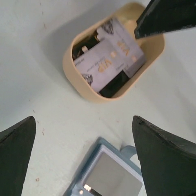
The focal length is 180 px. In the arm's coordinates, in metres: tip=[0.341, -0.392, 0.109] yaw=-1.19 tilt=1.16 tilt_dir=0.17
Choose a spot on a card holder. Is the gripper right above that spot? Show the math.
Card holder: pixel (103, 173)
Where the gripper would land: (52, 127)
Offset right in the image ≈ 0.071 m
Offset up in the image ≈ -0.063 m
Image right, in the arm's axes = (cos(yaw), sin(yaw)) = (cos(-1.19), sin(-1.19)) = (0.372, -0.928)
Image up, in the arm's axes = (-sin(yaw), cos(yaw)) = (0.928, 0.372)
Move = offset right × image right + offset up × image up = 0.071 × (0.372, -0.928) + (-0.063) × (0.928, 0.372) = (-0.032, -0.089) m
Goal = tip + move = (0.341, -0.392) + (-0.032, -0.089) = (0.309, -0.481) m
Length of the move = √((-0.032)² + (-0.089)²) = 0.095 m
Lined up (within 0.02 m)? 0.095 ≥ 0.02, so no
